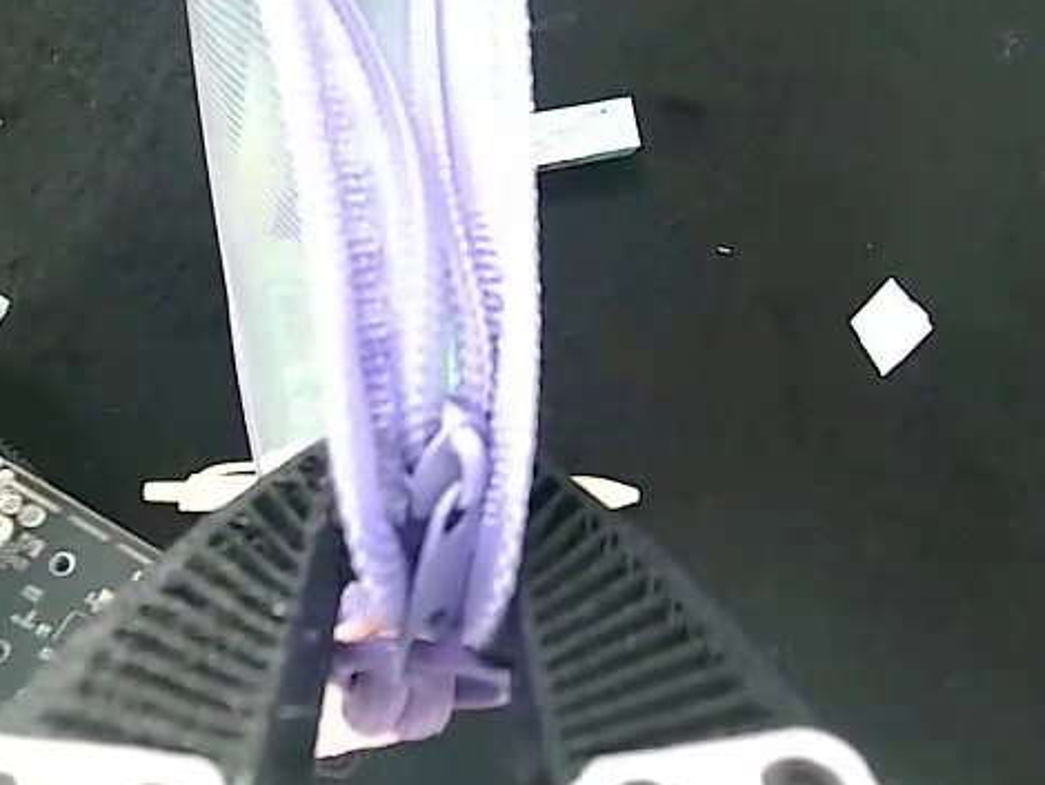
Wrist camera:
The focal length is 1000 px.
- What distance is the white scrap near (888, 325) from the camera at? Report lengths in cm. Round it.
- Approximately 32 cm.
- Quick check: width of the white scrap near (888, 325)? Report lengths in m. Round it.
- I'd say 0.02 m.
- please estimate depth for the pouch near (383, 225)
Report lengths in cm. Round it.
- That's 11 cm.
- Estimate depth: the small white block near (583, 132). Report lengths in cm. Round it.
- Depth: 30 cm.
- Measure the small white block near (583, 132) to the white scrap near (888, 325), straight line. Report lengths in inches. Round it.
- The distance is about 4 in.
